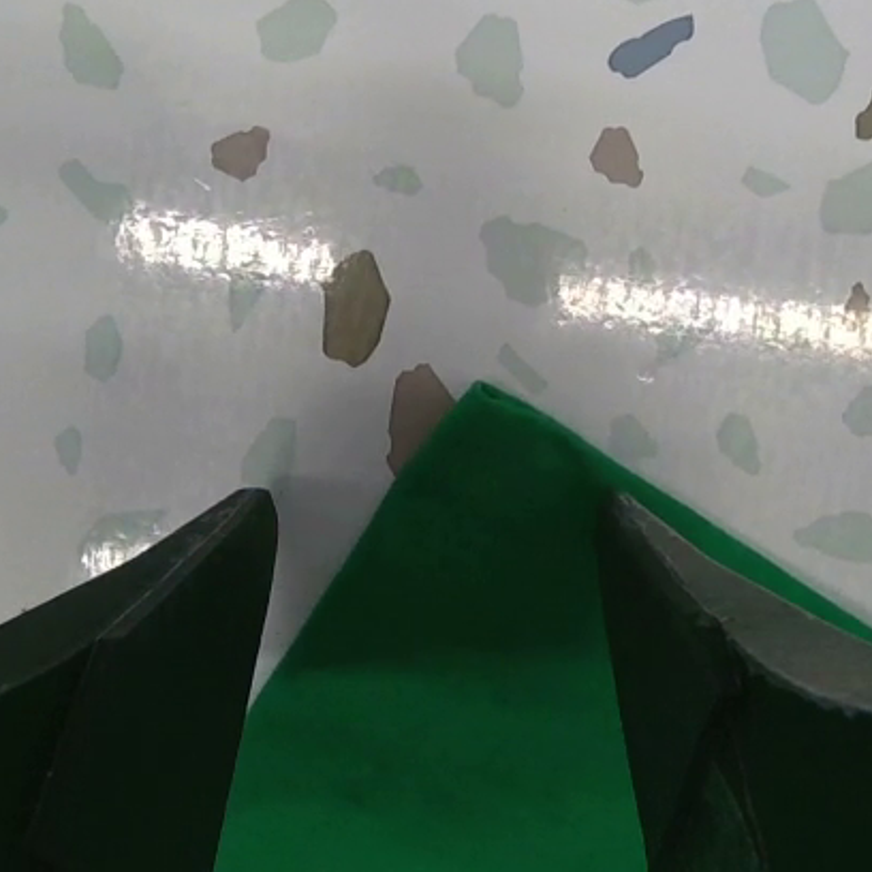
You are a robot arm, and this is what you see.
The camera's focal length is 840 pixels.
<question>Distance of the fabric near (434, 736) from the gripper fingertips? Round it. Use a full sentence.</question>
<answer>Measured from the fingertips, the fabric is 0.05 meters away.</answer>
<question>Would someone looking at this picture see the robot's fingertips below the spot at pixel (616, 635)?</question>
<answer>No.</answer>
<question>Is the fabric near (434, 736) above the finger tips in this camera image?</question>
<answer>No.</answer>
